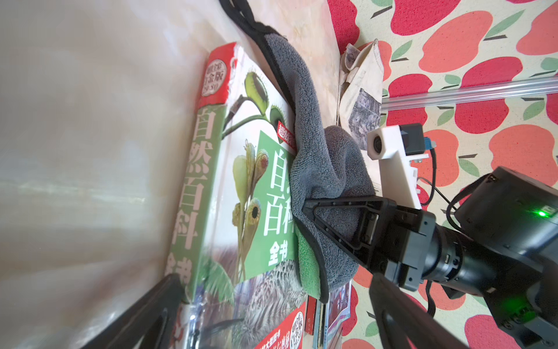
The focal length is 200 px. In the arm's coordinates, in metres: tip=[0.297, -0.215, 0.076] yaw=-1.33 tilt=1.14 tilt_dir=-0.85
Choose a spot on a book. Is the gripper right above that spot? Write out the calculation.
Book: at (233, 241)
Going straight down, the gripper lands at: (220, 264)
Error right in the picture ~ 0.011 m
Error up in the picture ~ 0.008 m
Picture right, in the arm's axes = (cos(yaw), sin(yaw)) = (cos(-1.33), sin(-1.33)) = (0.238, -0.971)
Picture up, in the arm's axes = (-sin(yaw), cos(yaw)) = (0.971, 0.238)
Move = error right * picture right + error up * picture up = 0.011 * (0.238, -0.971) + 0.008 * (0.971, 0.238) = (0.010, -0.009) m
New position = tip + move = (0.297, -0.215) + (0.010, -0.009) = (0.307, -0.224) m
Length of the move = sqrt(0.010**2 + (-0.009)**2) = 0.013 m
Lined up (within 0.02 m)? 0.013 < 0.02, so yes
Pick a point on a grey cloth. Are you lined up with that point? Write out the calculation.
Grey cloth: at (328, 170)
Going straight down, the gripper lands at: (220, 264)
Error right in the picture ~ 0.107 m
Error up in the picture ~ 0.047 m
Picture right, in the arm's axes = (cos(yaw), sin(yaw)) = (cos(-1.33), sin(-1.33)) = (0.238, -0.971)
Picture up, in the arm's axes = (-sin(yaw), cos(yaw)) = (0.971, 0.238)
Move = error right * picture right + error up * picture up = 0.107 * (0.238, -0.971) + 0.047 * (0.971, 0.238) = (0.071, -0.093) m
New position = tip + move = (0.297, -0.215) + (0.071, -0.093) = (0.368, -0.308) m
Length of the move = sqrt(0.071**2 + (-0.093)**2) = 0.117 m
Lined up (within 0.02 m)? 0.117 >= 0.02, so no
